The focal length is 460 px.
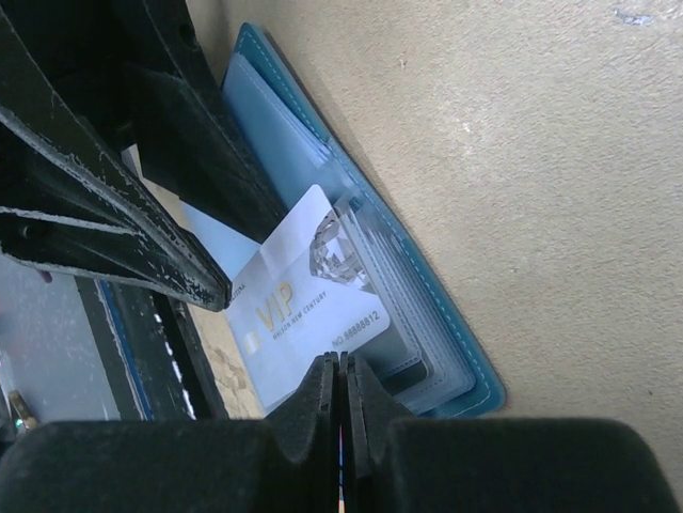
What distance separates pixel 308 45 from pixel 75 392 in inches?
15.85

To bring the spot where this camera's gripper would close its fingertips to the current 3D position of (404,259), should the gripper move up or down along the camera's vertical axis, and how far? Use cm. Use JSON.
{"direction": "up", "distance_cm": 3.7}

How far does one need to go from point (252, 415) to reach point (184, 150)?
137 mm

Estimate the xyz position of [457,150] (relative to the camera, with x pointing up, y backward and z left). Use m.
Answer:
(0.031, -0.135, -0.034)

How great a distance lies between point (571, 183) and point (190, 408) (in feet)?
0.813

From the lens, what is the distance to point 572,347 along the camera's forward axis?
12.1 cm

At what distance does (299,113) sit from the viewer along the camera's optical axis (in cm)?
16.4

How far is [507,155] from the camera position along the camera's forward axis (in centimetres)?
12.5

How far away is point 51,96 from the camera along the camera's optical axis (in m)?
0.127

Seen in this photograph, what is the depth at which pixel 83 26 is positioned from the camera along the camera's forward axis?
0.157m

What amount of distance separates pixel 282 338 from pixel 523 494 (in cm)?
15.5

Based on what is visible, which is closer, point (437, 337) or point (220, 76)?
point (437, 337)

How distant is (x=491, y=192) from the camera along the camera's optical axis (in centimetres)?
13.0

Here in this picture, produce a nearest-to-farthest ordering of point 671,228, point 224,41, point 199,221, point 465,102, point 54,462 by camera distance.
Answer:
point 54,462, point 671,228, point 465,102, point 224,41, point 199,221

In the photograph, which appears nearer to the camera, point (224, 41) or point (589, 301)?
point (589, 301)

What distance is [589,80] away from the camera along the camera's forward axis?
10.8 centimetres

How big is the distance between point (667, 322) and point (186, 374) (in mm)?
250

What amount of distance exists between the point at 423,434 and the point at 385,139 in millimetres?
129

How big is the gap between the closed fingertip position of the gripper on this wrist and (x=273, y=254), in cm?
5.7

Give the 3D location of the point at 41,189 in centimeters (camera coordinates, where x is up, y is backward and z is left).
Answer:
(2.2, -15.3, 9.9)

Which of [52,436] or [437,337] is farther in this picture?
[437,337]

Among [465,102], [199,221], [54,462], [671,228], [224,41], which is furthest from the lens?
[199,221]

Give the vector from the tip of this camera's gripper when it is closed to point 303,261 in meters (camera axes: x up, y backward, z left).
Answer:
(0.036, -0.020, 0.013)

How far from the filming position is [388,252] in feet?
0.481

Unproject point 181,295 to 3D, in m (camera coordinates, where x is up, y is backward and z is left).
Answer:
(-0.013, -0.161, 0.055)

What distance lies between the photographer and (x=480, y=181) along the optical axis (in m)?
0.131

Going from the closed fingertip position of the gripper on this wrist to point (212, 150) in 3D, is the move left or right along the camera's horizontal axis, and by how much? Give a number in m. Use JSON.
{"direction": "left", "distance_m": 0.047}
